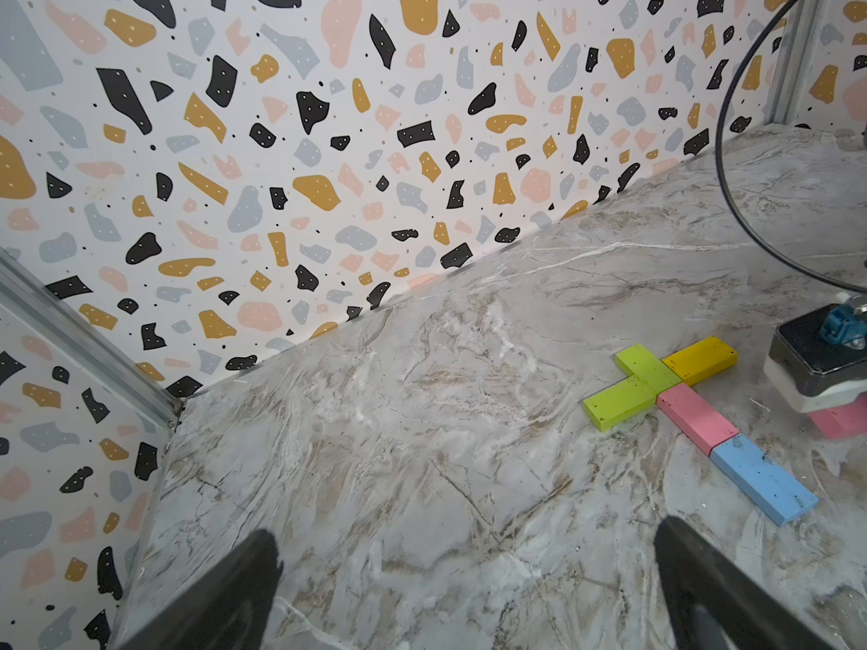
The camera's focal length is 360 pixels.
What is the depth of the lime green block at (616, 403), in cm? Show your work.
Actual size ≈ 6.5 cm
Opposite edges: (590, 417), (649, 387)
Apparent size = sqrt((649 - 590)^2 + (417 - 387)^2) = 66 px
Depth = focal length * actual size / apparent size = 360 * 6.5 / 66 = 35.5 cm
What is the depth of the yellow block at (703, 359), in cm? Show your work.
Actual size ≈ 6.0 cm
Opposite edges: (675, 373), (730, 347)
Apparent size = sqrt((730 - 675)^2 + (373 - 347)^2) = 61 px
Depth = focal length * actual size / apparent size = 360 * 6.0 / 61 = 35.4 cm
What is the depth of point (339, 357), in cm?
52.8
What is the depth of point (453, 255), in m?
0.617
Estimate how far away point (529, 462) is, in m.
0.341
